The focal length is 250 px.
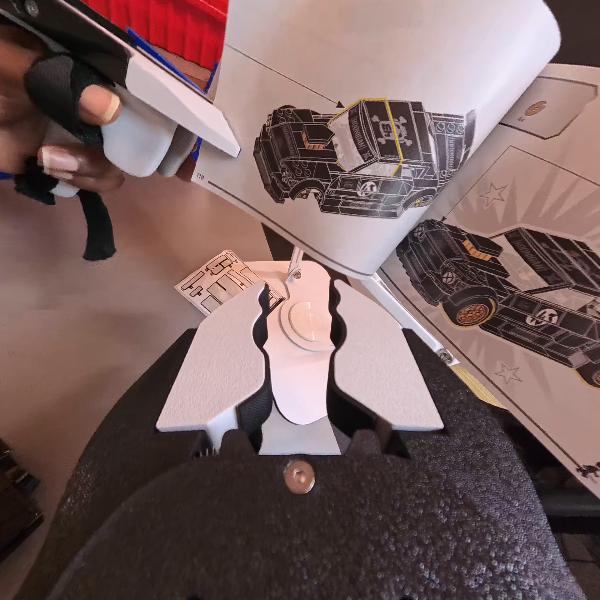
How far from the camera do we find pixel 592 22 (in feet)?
0.399

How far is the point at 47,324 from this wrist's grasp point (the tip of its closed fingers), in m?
0.236

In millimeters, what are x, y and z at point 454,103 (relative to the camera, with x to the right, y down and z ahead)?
(68, -87, 111)

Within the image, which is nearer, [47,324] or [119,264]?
[47,324]

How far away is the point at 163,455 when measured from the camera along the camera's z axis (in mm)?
57

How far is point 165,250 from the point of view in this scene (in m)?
0.319

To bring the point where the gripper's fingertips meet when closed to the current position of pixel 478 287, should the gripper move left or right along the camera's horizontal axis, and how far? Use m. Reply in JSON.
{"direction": "right", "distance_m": 0.093}

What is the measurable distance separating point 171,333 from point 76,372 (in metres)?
0.078

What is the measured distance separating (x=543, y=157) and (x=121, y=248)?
36.6 centimetres

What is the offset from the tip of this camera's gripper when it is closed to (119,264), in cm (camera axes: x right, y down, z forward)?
(-20.2, -3.2, 13.8)

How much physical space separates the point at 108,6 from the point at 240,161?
0.644 m

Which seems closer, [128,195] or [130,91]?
[130,91]

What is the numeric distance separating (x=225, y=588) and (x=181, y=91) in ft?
0.575

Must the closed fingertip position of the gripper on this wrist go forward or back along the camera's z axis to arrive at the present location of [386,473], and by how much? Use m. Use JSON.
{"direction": "back", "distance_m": 0.095}

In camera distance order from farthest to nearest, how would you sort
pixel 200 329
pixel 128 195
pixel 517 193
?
1. pixel 128 195
2. pixel 517 193
3. pixel 200 329

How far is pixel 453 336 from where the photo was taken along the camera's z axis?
0.461ft

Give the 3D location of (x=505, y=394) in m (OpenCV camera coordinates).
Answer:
(0.103, 0.048, 0.127)

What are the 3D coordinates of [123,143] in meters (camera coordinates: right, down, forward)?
(-0.097, -0.086, 0.138)

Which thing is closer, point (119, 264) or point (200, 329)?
point (200, 329)

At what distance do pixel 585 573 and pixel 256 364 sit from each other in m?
2.051

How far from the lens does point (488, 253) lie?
0.127 meters

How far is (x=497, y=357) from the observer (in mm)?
128

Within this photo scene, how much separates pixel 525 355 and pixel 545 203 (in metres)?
0.069

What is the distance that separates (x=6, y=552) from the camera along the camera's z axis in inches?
5.26

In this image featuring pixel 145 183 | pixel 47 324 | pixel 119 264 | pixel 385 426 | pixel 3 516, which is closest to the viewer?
pixel 385 426

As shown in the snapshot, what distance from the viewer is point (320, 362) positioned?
31.7 cm

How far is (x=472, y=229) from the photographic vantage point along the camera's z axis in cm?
13.1
